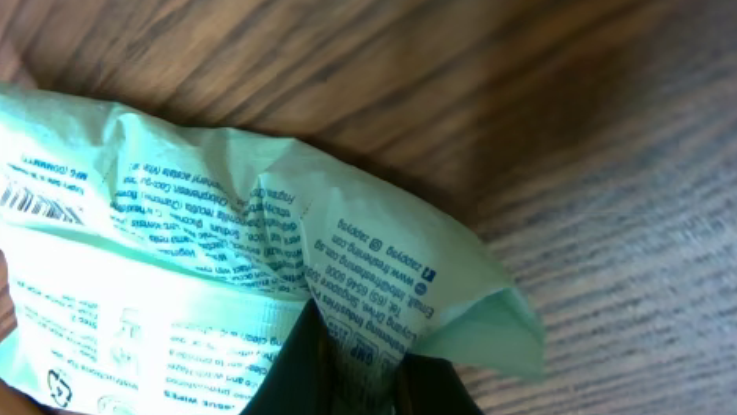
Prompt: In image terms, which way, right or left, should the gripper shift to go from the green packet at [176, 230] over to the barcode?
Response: left

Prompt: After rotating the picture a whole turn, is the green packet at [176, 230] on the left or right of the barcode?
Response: right

